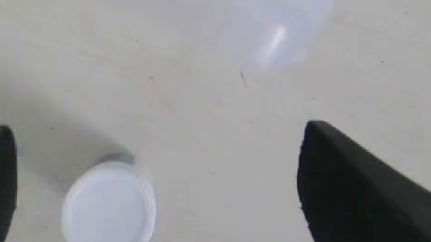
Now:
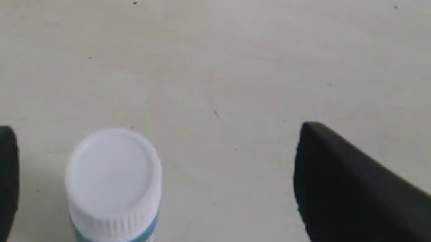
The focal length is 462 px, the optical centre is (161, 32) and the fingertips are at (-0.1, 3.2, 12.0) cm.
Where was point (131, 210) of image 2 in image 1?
out of view
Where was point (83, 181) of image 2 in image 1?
[75, 224]
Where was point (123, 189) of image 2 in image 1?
[115, 238]
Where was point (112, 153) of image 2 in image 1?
[109, 198]
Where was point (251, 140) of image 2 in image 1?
[271, 115]
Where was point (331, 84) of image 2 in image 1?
[381, 64]
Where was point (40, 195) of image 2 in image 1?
[55, 132]
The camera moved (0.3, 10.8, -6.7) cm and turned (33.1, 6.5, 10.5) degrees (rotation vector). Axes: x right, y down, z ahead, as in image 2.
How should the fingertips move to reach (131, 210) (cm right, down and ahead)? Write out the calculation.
In image 1: out of view, so can't triangulate
Depth by eye ≈ 16.7 cm
Right of the camera = (x - centre x) * depth / focal length = (131 - 161) * 16.7 / 462 = -1.1 cm
Down from the camera = (y - centre y) * depth / focal length = (210 - 32) * 16.7 / 462 = 6.4 cm
Offset = (right, down, depth) - fingertips = (-1.1, 6.4, 16.7) - (-0.1, 3.2, 12.0) = (-1.0, 3.2, 4.7) cm
If I closed now, would that point be between the fingertips? no
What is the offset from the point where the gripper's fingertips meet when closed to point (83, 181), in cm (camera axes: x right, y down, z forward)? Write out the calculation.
In image 1: (75, 224)
Lens distortion: small
Without the rotation = (75, 224) rotated by (-33.1, -6.5, -10.5) degrees = (40, 762)
Parallax in y = 762 - 181 = 581 px
Pixels from centre = 762 - 32 = 730 px
Depth = (focal length * move down - pixels from centre * move ahead) / parallax = (462 * 10.8 - 730 * (-6.7)) / 581 = (4989.6 - (-4891)) / 581 = 9880.6 / 581 = 17.0 cm
Right of the camera = (x - centre x) * depth / focal length = (83 - 161) * 17.0 / 462 = -2.9 cm
Down from the camera = (y - centre y) * depth / focal length = (181 - 32) * 17.0 / 462 = 5.5 cm
Offset = (right, down, depth) - fingertips = (-2.9, 5.5, 17.0) - (-0.1, 3.2, 12.0) = (-2.8, 2.3, 5.0) cm
If I closed now, would that point be between the fingertips? no
